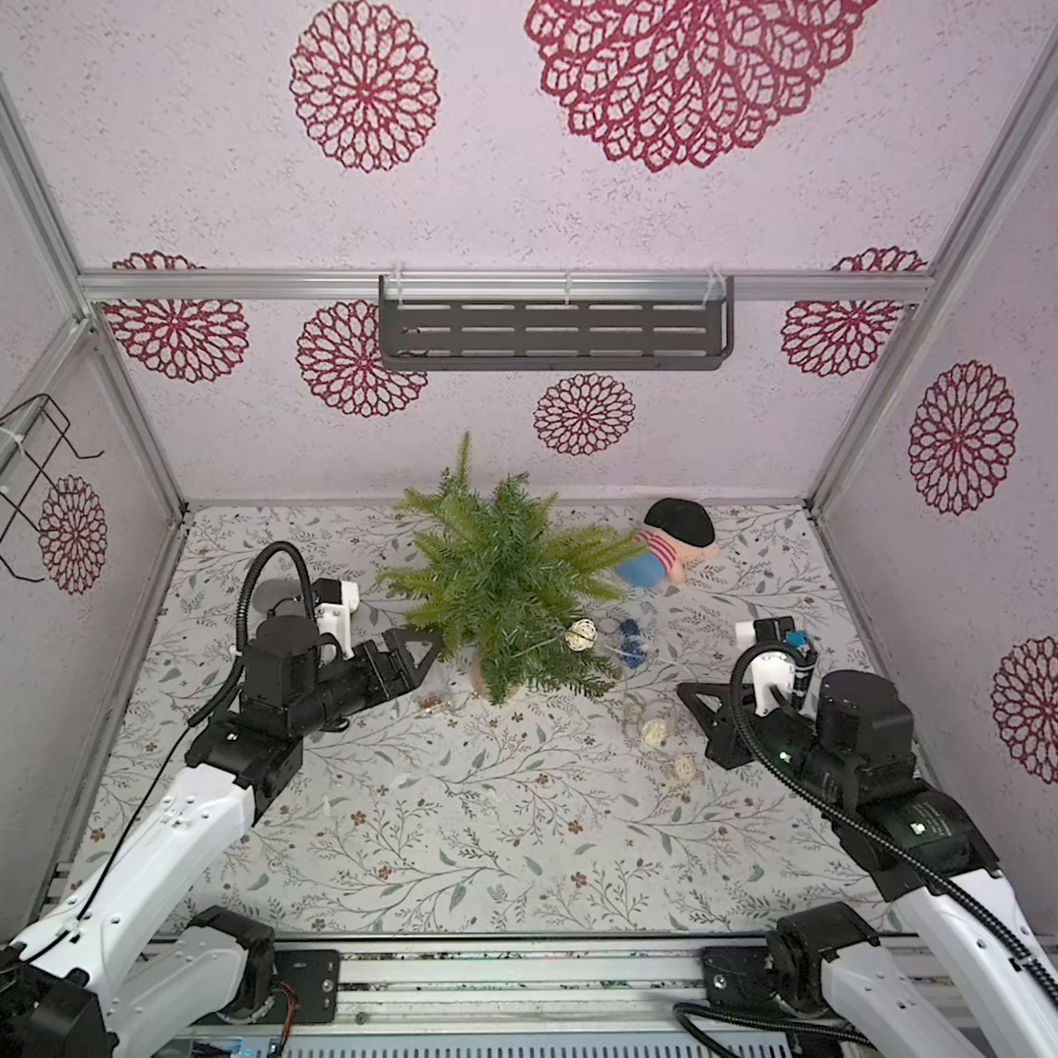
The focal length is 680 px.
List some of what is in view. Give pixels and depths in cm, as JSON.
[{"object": "small green christmas tree", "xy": [502, 580], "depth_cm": 76.9}, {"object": "plush doll striped shirt", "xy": [676, 534], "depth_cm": 109.1}]
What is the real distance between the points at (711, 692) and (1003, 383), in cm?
58.7
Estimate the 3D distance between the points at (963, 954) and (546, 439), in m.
0.901
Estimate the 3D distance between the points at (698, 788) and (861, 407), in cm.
67.9
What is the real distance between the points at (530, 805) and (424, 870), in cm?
15.7
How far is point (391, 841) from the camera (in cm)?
86.2
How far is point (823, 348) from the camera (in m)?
1.054
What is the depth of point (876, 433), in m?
1.124
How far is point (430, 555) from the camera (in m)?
0.795
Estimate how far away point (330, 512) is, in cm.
122.6
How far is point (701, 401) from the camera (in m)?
1.140
